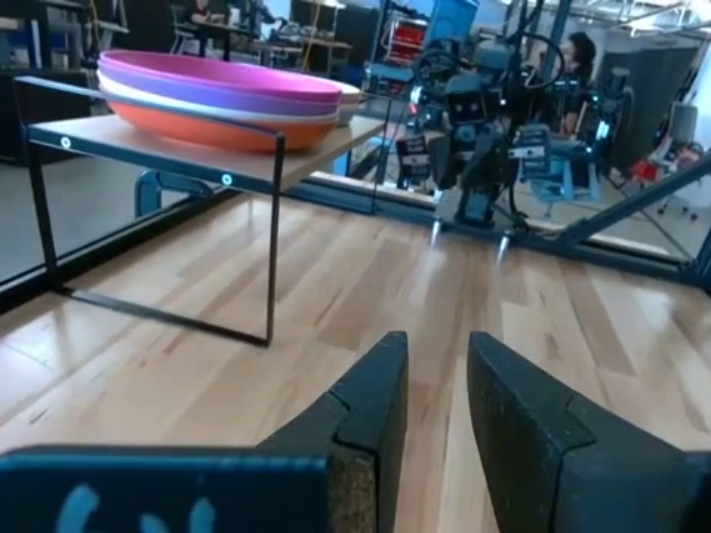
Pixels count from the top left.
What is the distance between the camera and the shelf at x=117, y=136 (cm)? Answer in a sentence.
Measured from the camera, the shelf at x=117, y=136 is 39.6 centimeters away.
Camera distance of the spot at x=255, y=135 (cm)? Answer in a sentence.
Looking through the camera, the spot at x=255, y=135 is about 36.2 centimeters away.
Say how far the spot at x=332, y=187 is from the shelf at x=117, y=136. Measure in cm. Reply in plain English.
Straight-line distance, the spot at x=332, y=187 to the shelf at x=117, y=136: 45.1 centimeters.
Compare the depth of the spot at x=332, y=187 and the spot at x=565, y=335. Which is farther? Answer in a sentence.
Of the spot at x=332, y=187 and the spot at x=565, y=335, the more distant from the viewpoint is the spot at x=332, y=187.
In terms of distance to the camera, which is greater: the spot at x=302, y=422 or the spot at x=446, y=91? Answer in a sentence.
As for the spot at x=302, y=422 and the spot at x=446, y=91, the farther away is the spot at x=446, y=91.
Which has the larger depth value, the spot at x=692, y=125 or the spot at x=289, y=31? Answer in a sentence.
Of the spot at x=692, y=125 and the spot at x=289, y=31, the one farther from the camera is the spot at x=289, y=31.
